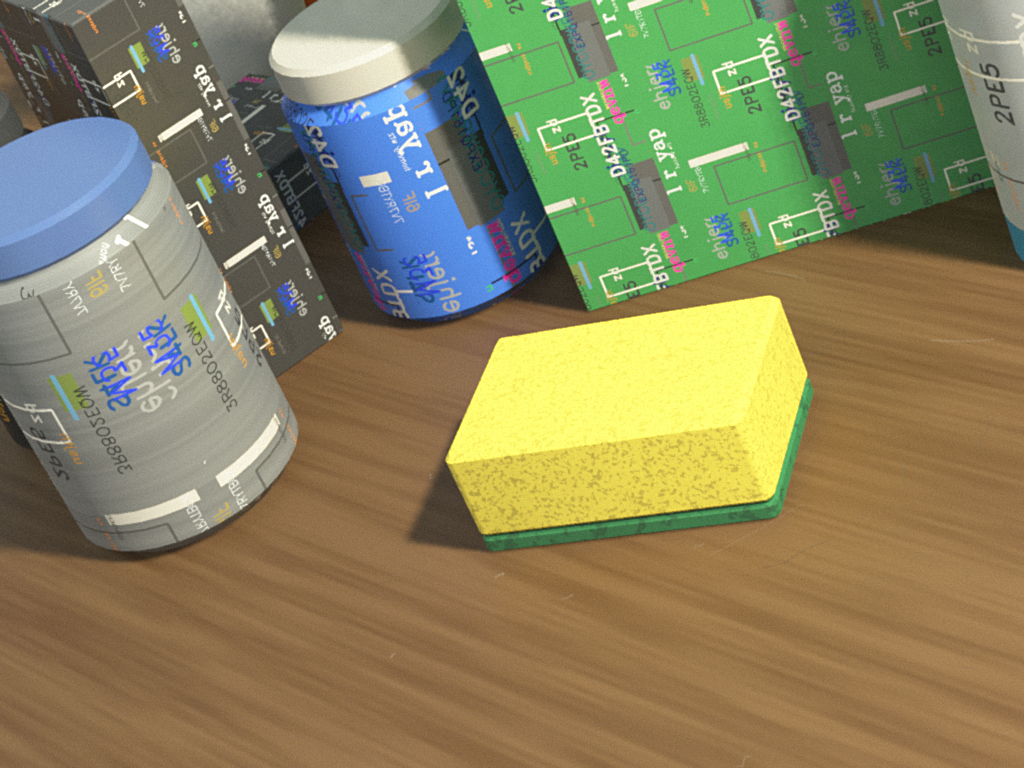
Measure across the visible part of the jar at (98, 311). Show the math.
True size ≈ 14.7 cm
Edges: (11, 142), (213, 532)
Apparent size = √((213 − 11)² + (532 − 142)²) = 439 px
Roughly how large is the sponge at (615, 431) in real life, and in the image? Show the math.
True size ≈ 11.4 cm
Edges: (446, 458), (810, 400)
Apparent size = √((810 − 446)² + (458 − 400)²) = 369 px
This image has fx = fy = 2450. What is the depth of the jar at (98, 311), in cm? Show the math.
Distance from the camera = focal length × true size / apparent size = 2450 × 14.7 / 439 = 82.0 cm
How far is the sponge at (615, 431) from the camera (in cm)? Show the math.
Distance from the camera = focal length × true size / apparent size = 2450 × 11.4 / 369 = 75.7 cm
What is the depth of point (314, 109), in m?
0.847
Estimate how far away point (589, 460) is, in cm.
72.6
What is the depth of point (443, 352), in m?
0.871
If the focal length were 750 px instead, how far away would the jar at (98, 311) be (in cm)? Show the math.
Distance from the camera = focal length × true size / apparent size = 750 × 14.7 / 439 = 25.1 cm
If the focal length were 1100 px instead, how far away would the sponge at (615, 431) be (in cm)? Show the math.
Distance from the camera = focal length × true size / apparent size = 1100 × 11.4 / 369 = 34.0 cm
